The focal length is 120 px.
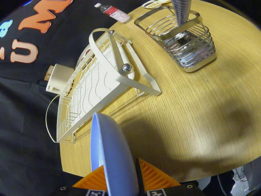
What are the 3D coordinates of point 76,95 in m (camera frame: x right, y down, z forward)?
(-0.248, -0.019, 0.489)

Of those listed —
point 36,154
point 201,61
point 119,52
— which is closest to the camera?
point 201,61

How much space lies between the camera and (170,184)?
66mm

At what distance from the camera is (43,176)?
21.03 inches

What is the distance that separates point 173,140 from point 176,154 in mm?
25

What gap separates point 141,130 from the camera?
0.635 feet

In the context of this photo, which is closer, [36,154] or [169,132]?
[169,132]

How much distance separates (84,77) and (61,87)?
0.261 metres

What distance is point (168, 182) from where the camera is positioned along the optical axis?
7.1 cm

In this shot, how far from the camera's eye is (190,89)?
0.157 m

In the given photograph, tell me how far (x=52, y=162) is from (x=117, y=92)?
41.91 inches

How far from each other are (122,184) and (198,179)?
0.118m

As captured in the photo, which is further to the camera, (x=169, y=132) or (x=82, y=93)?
(x=82, y=93)

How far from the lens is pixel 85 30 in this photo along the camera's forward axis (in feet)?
1.949

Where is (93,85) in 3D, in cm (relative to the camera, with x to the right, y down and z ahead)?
(-13.0, -5.4, 38.9)

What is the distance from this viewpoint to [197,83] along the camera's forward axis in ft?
0.494

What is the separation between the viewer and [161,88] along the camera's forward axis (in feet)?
0.641
